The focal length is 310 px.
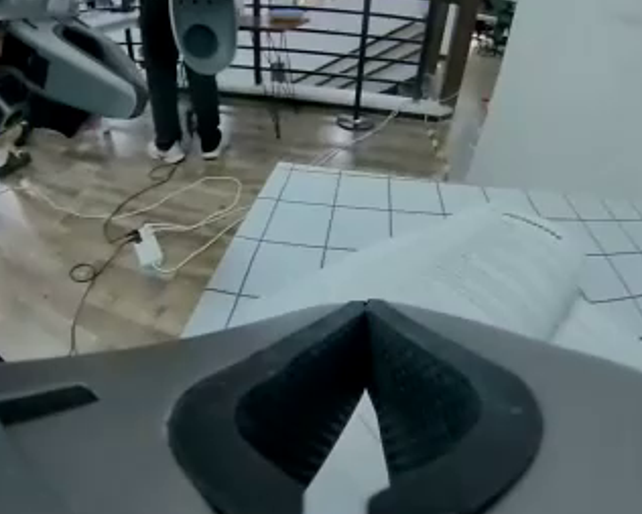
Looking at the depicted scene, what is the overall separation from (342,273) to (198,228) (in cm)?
128.7

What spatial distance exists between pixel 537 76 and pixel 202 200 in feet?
5.21

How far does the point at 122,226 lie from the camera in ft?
4.60

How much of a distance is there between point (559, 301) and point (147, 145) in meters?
2.25

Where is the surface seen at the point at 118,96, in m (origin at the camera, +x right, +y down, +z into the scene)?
(-0.137, -0.093, 0.166)

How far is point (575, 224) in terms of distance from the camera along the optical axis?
0.34 metres

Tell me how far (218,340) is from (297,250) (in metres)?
0.24

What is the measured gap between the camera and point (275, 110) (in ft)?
7.36

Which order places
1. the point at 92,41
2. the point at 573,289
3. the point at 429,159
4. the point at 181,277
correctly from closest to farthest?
the point at 92,41 < the point at 573,289 < the point at 181,277 < the point at 429,159

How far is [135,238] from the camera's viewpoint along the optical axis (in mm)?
1359

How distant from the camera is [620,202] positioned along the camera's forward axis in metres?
0.36

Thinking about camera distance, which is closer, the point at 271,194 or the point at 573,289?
the point at 573,289

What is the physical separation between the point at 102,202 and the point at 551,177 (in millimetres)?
1965

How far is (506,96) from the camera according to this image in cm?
93.6

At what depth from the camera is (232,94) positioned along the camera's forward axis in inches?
91.89

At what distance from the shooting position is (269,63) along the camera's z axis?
2.21 metres

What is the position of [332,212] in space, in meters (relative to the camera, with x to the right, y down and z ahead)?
(0.013, -0.052, 0.365)

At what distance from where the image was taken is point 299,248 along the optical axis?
0.33m

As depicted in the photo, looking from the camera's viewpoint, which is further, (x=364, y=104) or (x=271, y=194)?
(x=364, y=104)

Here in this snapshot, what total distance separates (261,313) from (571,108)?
2.689 feet

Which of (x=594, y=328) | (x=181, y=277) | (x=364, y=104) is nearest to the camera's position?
(x=594, y=328)

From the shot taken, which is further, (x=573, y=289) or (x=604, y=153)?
(x=604, y=153)

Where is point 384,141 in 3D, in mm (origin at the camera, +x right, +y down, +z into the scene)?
(454, -814, 2043)
